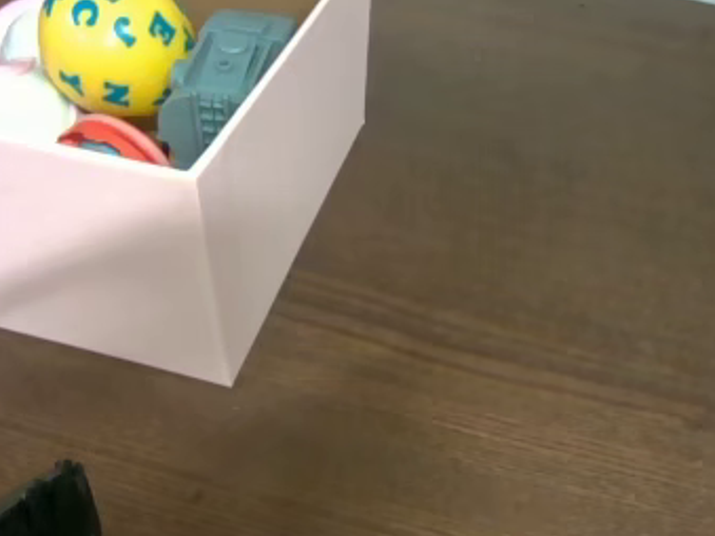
(1) to get to the yellow ball at pixel (117, 30), which way does the gripper go and how far on each axis
a: left 0.130 m / down 0.037 m / forward 0.223 m
b: left 0.130 m / up 0.037 m / forward 0.223 m
c: right 0.130 m / down 0.037 m / forward 0.223 m
d: right 0.130 m / up 0.037 m / forward 0.223 m
Solution: b
